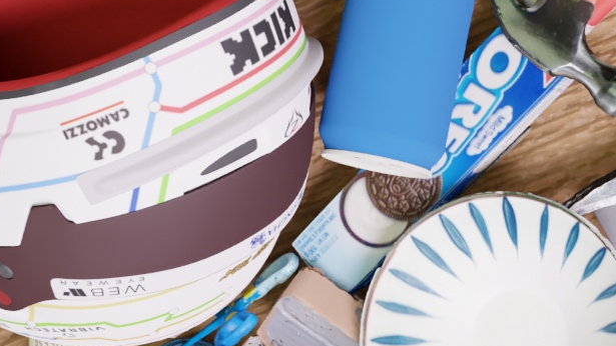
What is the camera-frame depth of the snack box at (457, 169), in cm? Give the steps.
Edges: (529, 62), (324, 275)
True size parallel to the image plane ≈ 20.3 cm
Size in the image = sqrt((529 - 324)^2 + (275 - 62)^2) = 296 px
Focal length ≈ 920 px
Distance = focal length * true size / size in the image = 920 * 20.3 / 296 = 63.1 cm
